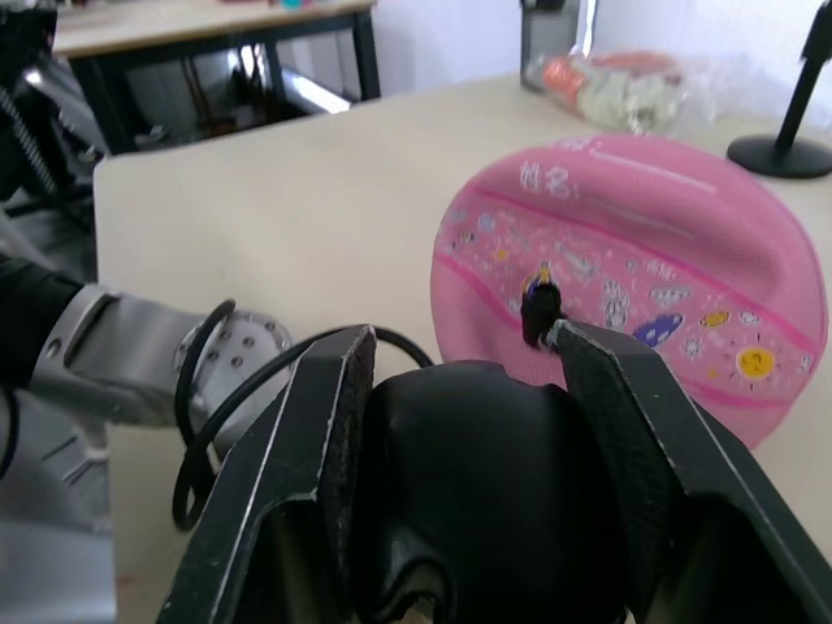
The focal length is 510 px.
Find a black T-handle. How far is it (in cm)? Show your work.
Pixel: (473, 481)
Endpoints: (359, 492), (611, 492)
Apparent size = 611 - 359 = 252 px
Actual size ~ 3.4 cm
Depth = focal length * actual size / apparent size = 510 * 3.4 / 252 = 6.9 cm
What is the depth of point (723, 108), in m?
0.572
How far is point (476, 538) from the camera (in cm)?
6.1
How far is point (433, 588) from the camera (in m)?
0.059
